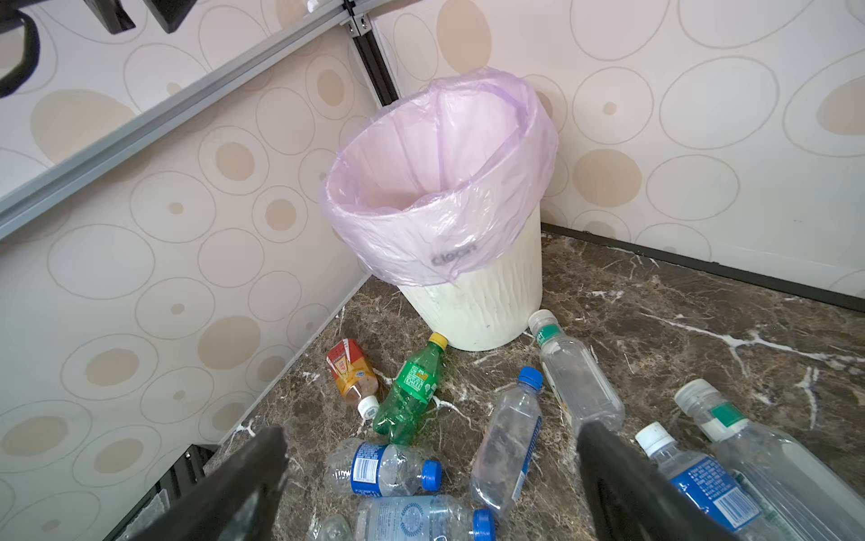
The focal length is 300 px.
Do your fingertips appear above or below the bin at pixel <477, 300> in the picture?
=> below
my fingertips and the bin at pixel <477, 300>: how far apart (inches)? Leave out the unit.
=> 11.7
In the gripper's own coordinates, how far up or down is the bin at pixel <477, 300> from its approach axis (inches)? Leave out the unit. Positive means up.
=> -4.8
